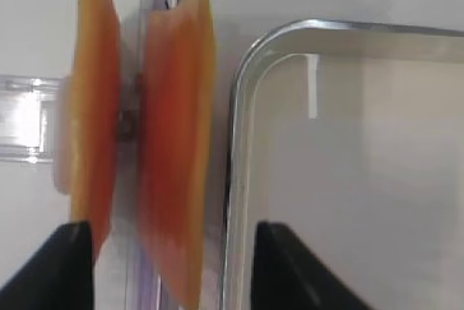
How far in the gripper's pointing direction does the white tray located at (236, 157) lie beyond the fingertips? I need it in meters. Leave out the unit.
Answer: 0.122
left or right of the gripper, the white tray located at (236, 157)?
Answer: right
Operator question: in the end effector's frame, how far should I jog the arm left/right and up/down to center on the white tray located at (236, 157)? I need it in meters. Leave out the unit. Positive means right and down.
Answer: (0.027, 0.041)
